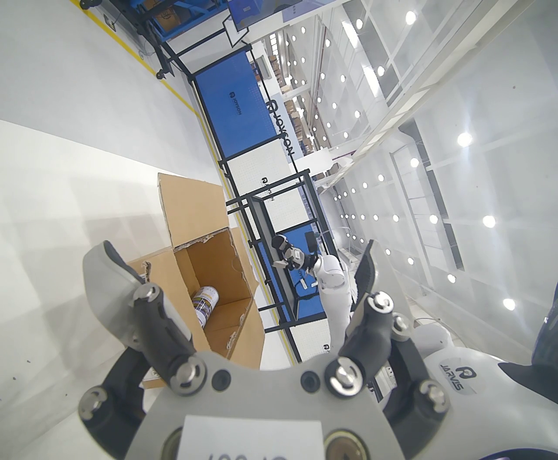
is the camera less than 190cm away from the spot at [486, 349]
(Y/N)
N
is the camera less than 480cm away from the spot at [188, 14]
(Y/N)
Y
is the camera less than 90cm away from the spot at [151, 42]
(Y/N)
N
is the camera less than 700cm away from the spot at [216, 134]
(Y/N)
Y
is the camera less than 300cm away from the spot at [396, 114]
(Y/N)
N
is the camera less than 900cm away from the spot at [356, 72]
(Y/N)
Y
